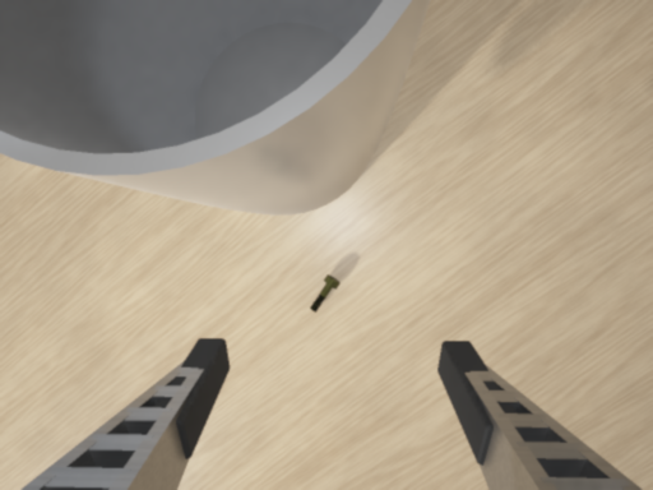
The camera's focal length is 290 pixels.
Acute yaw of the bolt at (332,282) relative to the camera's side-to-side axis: 56 degrees
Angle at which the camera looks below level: 85 degrees
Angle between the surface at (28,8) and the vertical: 0 degrees
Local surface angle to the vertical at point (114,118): 1 degree
